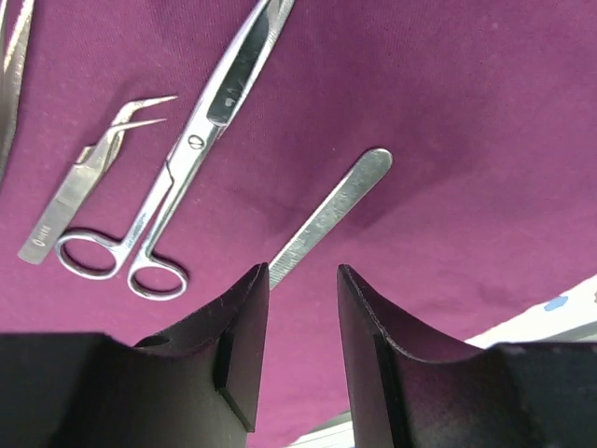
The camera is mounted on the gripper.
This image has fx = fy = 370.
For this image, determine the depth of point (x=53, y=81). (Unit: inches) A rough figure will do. roughly 4 in
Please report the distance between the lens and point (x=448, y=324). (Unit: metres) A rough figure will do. roughly 0.20 m
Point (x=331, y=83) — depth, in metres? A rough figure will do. roughly 0.11 m
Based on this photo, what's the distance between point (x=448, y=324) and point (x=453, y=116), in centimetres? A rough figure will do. roughly 13 cm
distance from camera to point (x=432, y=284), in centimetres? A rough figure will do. roughly 17 cm
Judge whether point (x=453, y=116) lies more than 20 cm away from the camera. no
